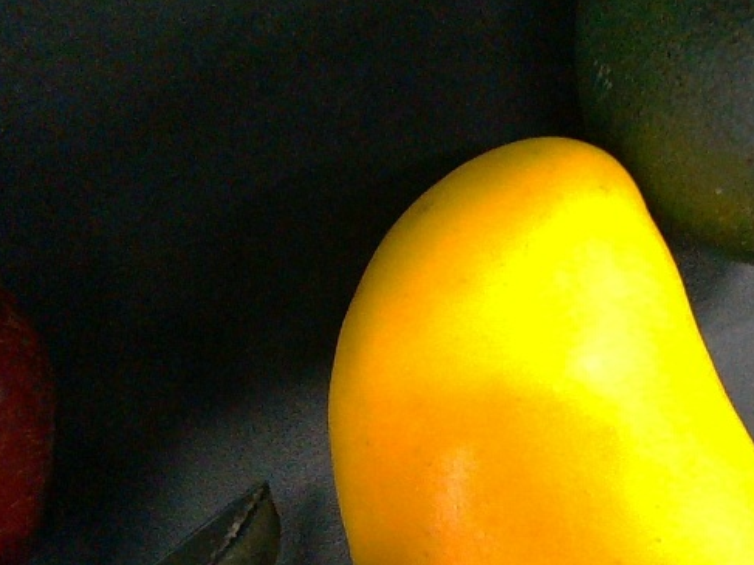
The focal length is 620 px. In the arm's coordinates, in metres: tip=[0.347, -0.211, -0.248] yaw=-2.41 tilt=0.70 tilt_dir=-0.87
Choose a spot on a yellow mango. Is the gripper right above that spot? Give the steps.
Yellow mango: at (559, 477)
Going straight down, the gripper lands at: (515, 498)
Error right in the image ≈ 0.002 m
Error up in the image ≈ 0.004 m
Image right, in the arm's axes = (cos(yaw), sin(yaw)) = (cos(-2.41), sin(-2.41)) = (-0.744, -0.668)
Image up, in the arm's axes = (-sin(yaw), cos(yaw)) = (0.668, -0.744)
Move = error right × image right + error up × image up = 0.002 × (-0.744, -0.668) + 0.004 × (0.668, -0.744) = (0.001, -0.004) m
Target = tip + move = (0.347, -0.211) + (0.001, -0.004) = (0.348, -0.215) m
Distance to move = √(0.001² + (-0.004)²) = 0.004 m
Lined up (within 0.02 m)? 0.004 < 0.02, so yes
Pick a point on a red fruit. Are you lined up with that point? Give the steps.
Red fruit: at (2, 431)
Going straight down, the gripper lands at: (515, 498)
Error right in the image ≈ -0.074 m
Error up in the image ≈ 0.009 m
Image right, in the arm's axes = (cos(yaw), sin(yaw)) = (cos(-2.41), sin(-2.41)) = (-0.744, -0.668)
Image up, in the arm's axes = (-sin(yaw), cos(yaw)) = (0.668, -0.744)
Move = error right × image right + error up × image up = -0.074 × (-0.744, -0.668) + 0.009 × (0.668, -0.744) = (0.061, 0.043) m
Target = tip + move = (0.347, -0.211) + (0.061, 0.043) = (0.408, -0.168) m
Distance to move = √(0.061² + 0.043²) = 0.075 m
Lined up (within 0.02 m)? 0.075 ≥ 0.02, so no
